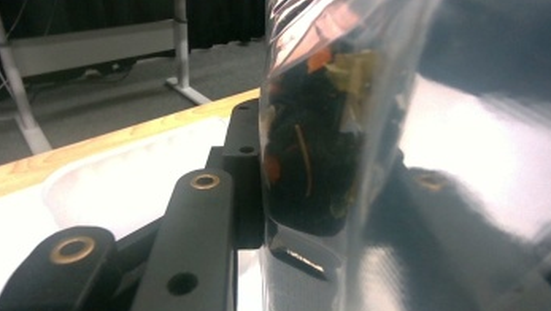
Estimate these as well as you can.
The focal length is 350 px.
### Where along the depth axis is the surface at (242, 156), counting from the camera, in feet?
Estimated at 0.3 ft.

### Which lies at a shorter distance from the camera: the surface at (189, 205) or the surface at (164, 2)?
The surface at (189, 205), I think.

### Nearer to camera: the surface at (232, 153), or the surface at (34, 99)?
The surface at (232, 153), it seems.

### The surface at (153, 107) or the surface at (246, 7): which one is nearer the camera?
That would be the surface at (153, 107).

